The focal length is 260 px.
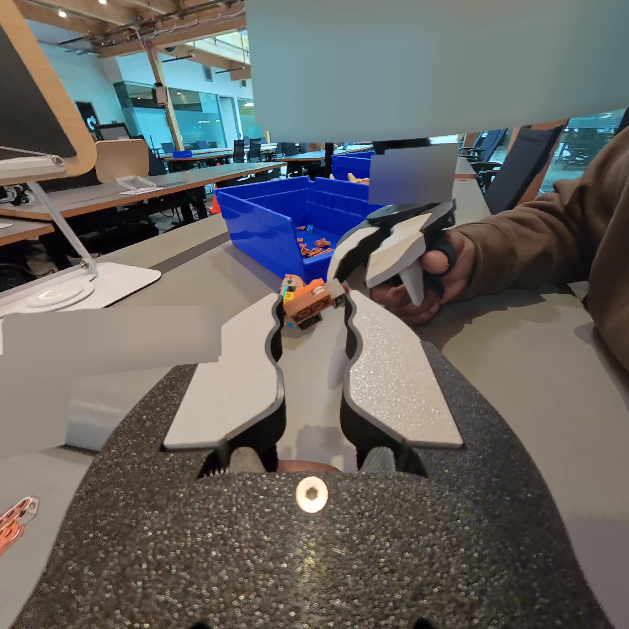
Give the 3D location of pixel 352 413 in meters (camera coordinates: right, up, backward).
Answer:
(0.010, -0.026, -0.071)

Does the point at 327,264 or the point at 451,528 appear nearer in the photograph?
the point at 451,528

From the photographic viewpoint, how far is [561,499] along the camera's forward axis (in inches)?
5.94

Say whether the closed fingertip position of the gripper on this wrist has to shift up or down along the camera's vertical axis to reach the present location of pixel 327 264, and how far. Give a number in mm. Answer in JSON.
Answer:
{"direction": "up", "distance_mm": 55}

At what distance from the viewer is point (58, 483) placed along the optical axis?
154 mm

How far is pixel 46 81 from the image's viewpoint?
36.2cm

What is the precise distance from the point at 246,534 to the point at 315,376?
0.630 feet

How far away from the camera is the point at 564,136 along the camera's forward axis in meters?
4.219

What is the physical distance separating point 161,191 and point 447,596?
2.104m

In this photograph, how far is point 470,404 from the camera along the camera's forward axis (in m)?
0.071

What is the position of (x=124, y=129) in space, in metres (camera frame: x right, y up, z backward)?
(-1.519, 1.482, -2.115)

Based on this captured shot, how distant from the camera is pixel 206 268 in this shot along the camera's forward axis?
44.1 centimetres

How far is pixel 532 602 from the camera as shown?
0.038 meters

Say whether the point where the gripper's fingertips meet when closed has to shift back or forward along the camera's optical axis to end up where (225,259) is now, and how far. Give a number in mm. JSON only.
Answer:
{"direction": "forward", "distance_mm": 326}

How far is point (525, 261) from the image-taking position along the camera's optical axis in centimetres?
29.4

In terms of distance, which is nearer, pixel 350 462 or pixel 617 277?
pixel 350 462

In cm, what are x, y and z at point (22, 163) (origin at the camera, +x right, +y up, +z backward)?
(-36.5, 18.9, -33.0)

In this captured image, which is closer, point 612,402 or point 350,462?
point 350,462

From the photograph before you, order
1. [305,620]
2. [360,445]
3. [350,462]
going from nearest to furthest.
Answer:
[305,620], [360,445], [350,462]

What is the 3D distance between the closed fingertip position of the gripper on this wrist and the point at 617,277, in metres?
0.290

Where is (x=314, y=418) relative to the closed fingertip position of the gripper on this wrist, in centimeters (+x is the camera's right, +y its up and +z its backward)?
(0.0, -8.9, -5.7)

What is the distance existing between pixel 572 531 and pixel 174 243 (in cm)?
65.9

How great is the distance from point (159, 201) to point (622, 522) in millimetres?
2306

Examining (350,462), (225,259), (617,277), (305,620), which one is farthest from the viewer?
(225,259)

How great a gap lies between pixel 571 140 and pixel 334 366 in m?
6.264

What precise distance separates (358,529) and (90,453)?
21.0 centimetres

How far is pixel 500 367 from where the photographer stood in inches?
9.24
